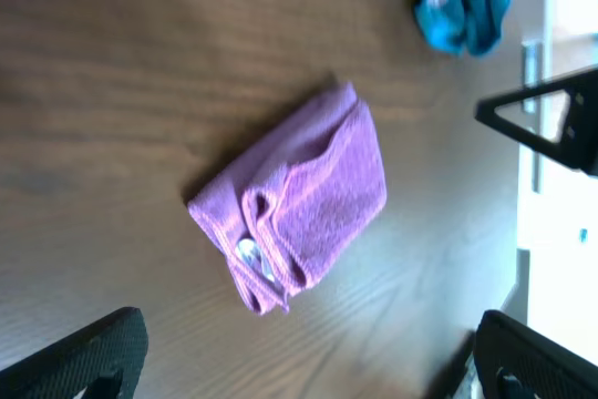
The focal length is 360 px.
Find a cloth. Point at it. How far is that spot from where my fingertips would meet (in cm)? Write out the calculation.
Where the fingertips would meet: at (303, 327), depth ≈ 9.5 cm
Cloth: at (296, 197), depth ≈ 22.5 cm
Ahead = object depth − fingertip depth = 22.5 − 9.5 = 13.0 cm
Right of the fingertips ≈ -0.6 cm
Down from the fingertips ≈ -3.5 cm
Straight-line distance = √(ahead² + right² + down²) = √(13.0² + (-0.6)² + (-3.5)²) = 13.5 cm
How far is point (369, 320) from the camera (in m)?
0.37
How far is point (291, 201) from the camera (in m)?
0.22
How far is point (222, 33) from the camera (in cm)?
21.6
